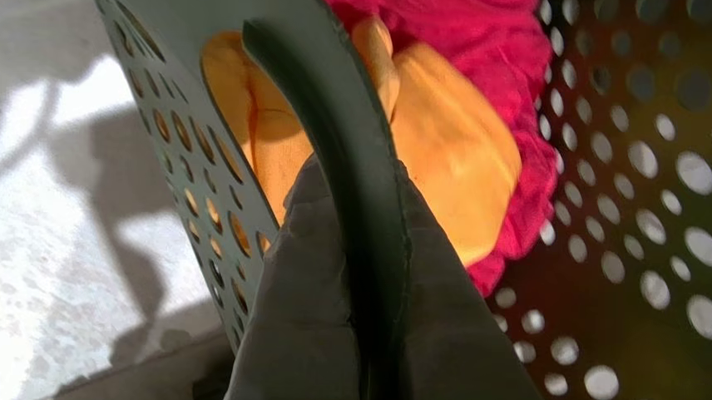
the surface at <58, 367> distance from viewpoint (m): 0.446
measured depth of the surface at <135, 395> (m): 0.482
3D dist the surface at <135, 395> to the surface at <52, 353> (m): 0.086
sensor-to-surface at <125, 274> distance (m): 0.445
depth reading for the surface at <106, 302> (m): 0.446
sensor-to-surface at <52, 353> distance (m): 0.440
